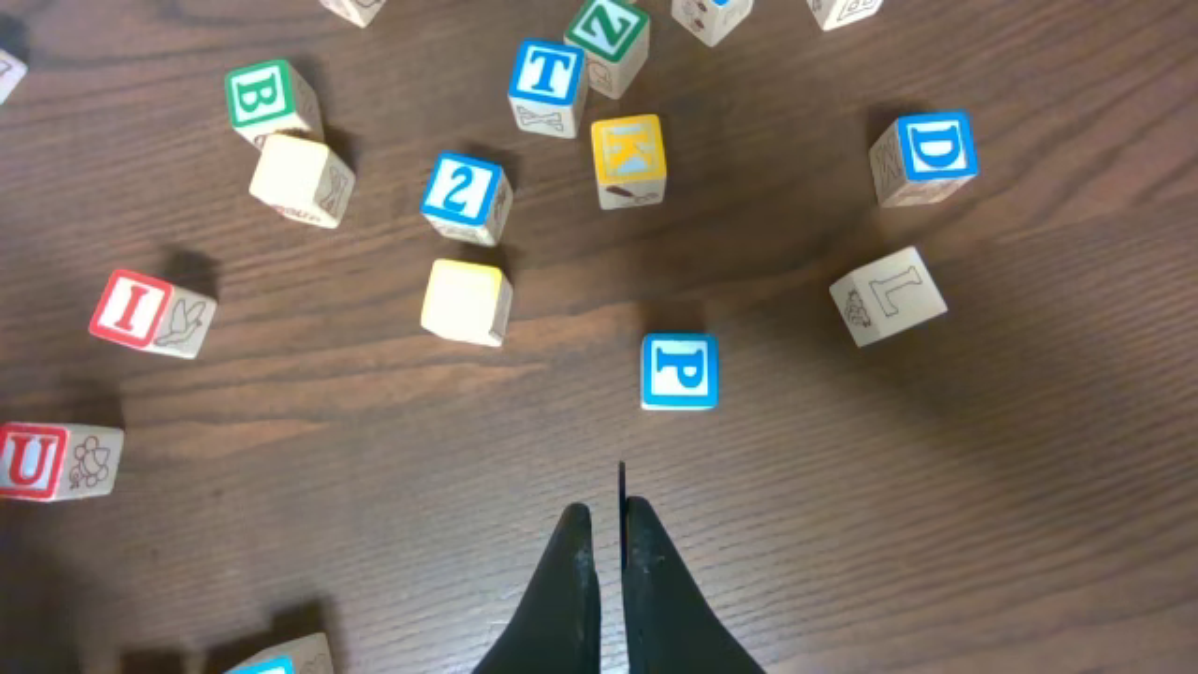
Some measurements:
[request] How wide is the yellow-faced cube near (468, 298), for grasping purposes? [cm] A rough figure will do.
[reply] Roughly 3 cm.
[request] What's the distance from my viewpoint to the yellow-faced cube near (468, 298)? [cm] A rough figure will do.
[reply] Looks like 25 cm.
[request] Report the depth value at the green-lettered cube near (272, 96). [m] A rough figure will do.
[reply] 0.28 m, roughly.
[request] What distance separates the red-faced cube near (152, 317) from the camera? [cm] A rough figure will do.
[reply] I'd say 26 cm.
